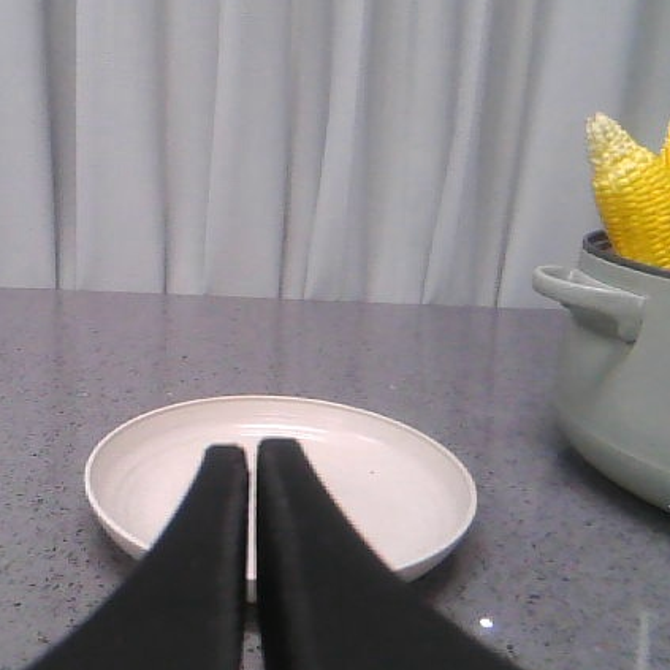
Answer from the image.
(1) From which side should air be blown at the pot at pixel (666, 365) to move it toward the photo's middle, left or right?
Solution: right
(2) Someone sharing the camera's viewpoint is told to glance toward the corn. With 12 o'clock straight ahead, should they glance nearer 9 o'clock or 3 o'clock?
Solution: 3 o'clock
